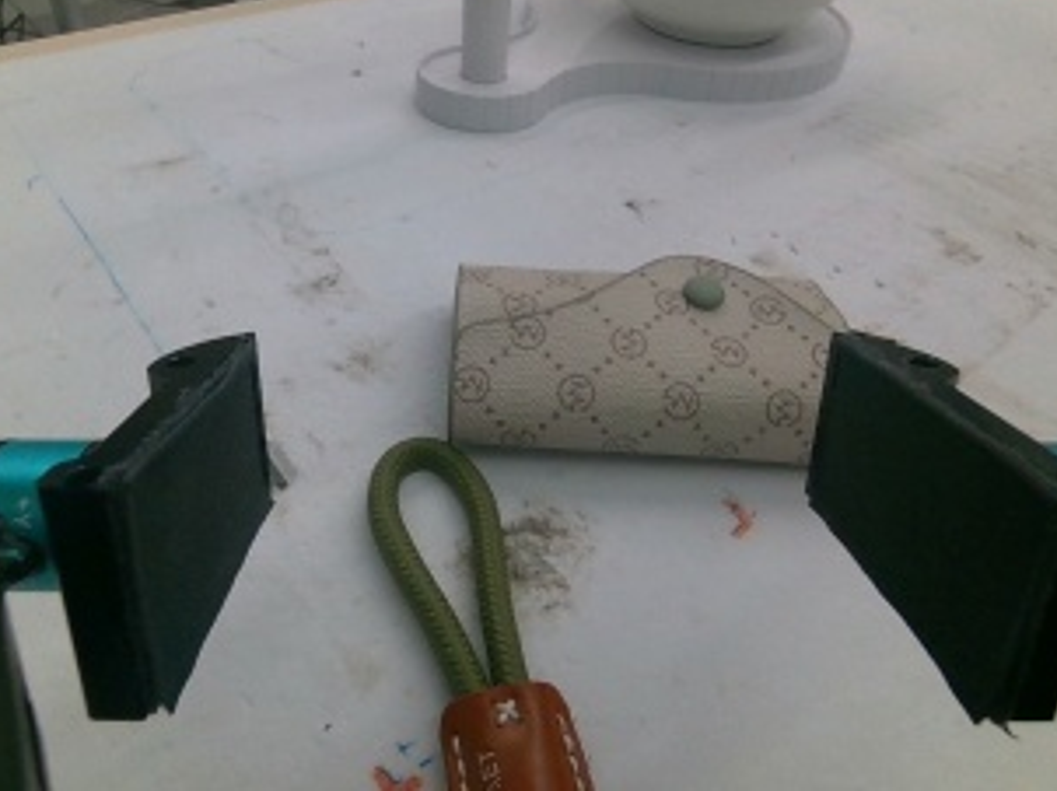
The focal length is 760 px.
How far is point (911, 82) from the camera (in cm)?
38.3
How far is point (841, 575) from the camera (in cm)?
17.2
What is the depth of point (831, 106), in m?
0.36
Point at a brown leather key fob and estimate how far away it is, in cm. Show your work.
Position in the image: (512, 743)
Edge pixels: (442, 736), (575, 736)
Size in the image = 575 - 442 = 133 px
True size: about 2.4 cm
Distance from the camera = focal length * true size / size in the image = 760 * 2.4 / 133 = 13.7 cm
